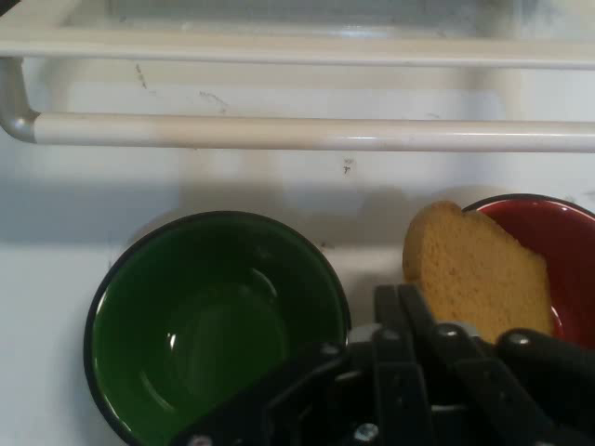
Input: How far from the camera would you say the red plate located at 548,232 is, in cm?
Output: 38.7
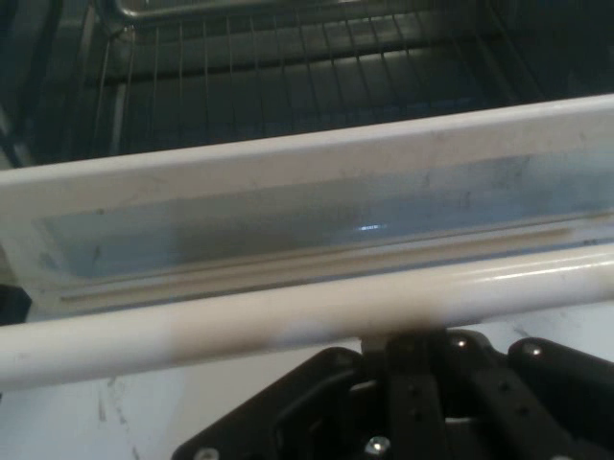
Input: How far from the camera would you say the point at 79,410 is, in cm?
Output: 39.0
